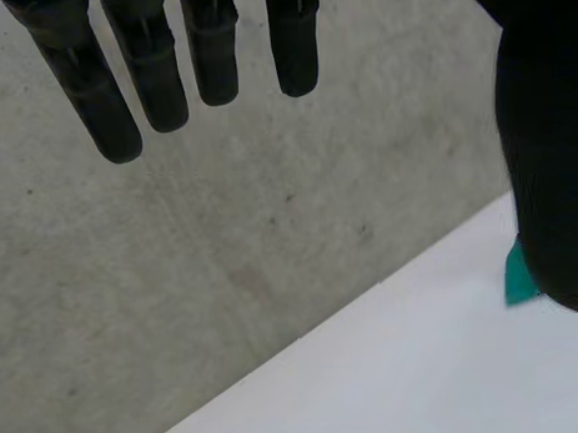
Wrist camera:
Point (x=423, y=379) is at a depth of 15 in.
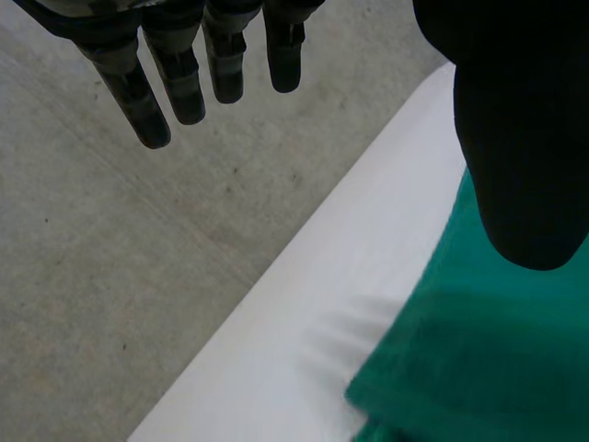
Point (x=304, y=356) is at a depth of 13 in.
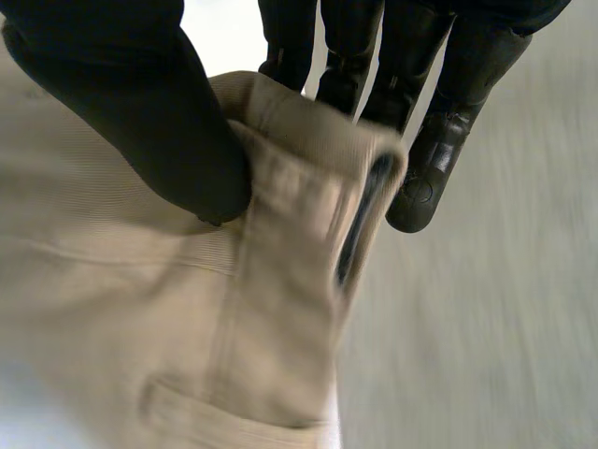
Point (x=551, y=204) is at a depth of 21 in.
